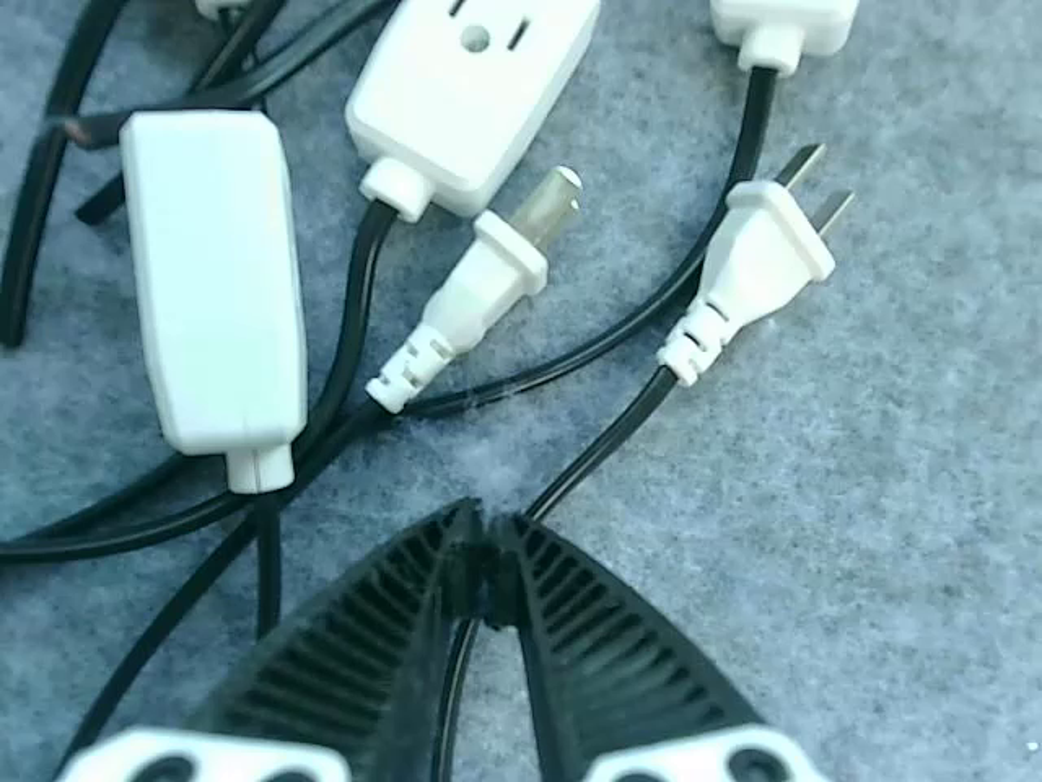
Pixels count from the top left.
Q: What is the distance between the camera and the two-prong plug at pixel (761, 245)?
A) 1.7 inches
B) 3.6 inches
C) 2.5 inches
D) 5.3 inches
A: D)
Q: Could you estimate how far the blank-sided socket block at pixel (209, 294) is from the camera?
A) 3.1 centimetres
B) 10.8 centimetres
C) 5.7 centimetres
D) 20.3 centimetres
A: B)
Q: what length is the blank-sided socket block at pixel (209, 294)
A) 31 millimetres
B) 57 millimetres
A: B)
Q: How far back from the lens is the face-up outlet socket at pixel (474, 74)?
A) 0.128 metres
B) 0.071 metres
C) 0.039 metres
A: A)
